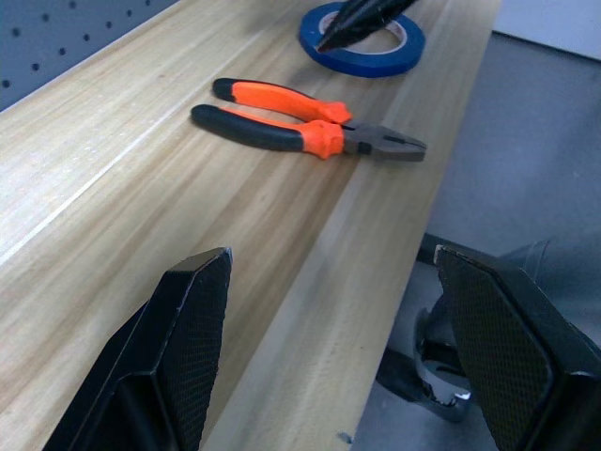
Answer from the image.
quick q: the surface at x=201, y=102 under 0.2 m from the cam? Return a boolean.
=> false
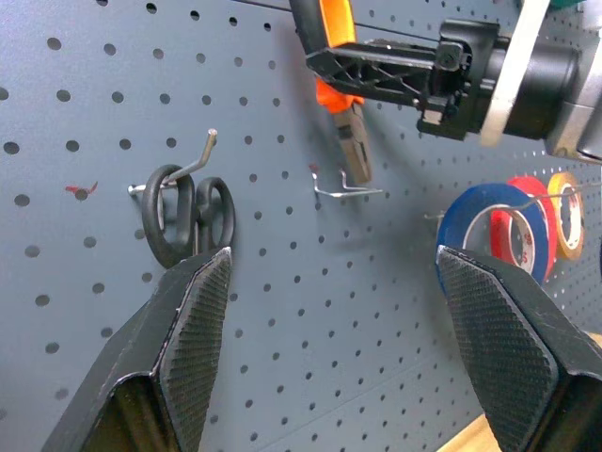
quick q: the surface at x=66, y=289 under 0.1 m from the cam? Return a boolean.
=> false
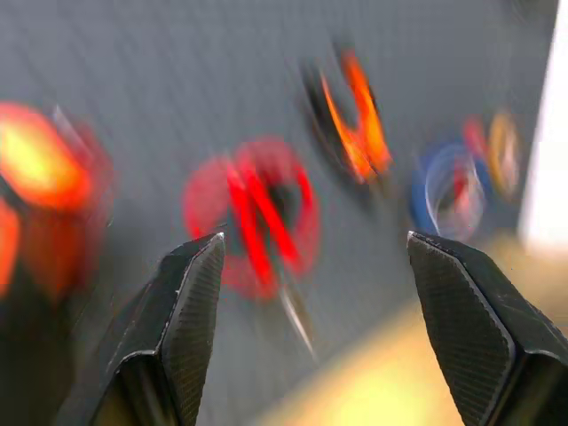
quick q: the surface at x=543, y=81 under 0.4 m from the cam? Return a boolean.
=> false
